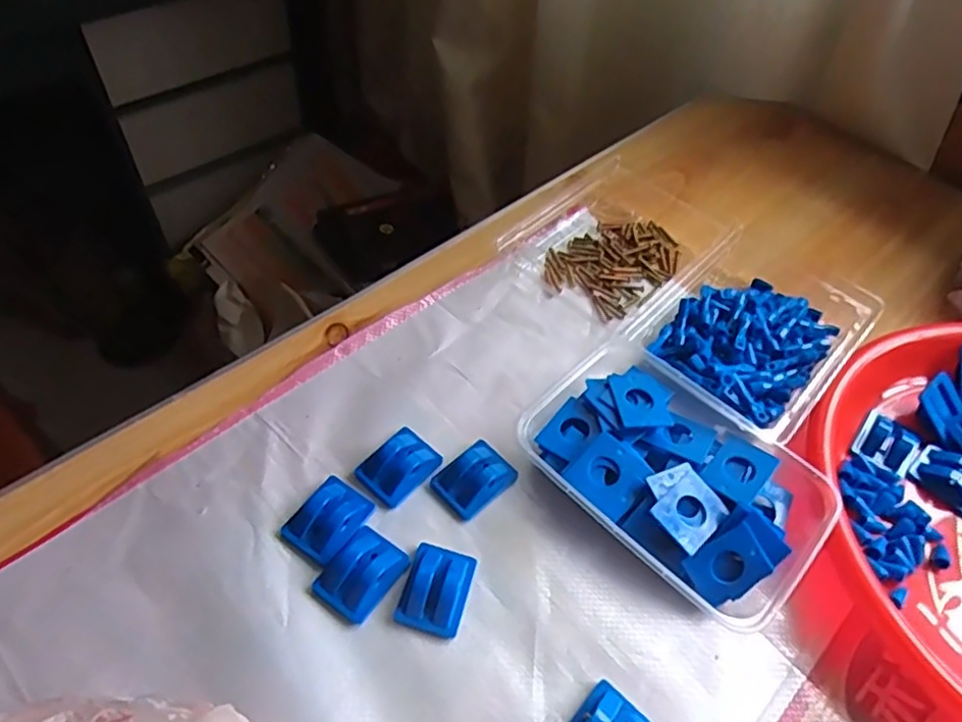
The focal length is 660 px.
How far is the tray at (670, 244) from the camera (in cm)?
52.4
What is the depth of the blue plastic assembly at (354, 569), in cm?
35.2
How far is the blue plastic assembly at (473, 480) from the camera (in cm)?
39.3
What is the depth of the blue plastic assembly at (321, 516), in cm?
36.9
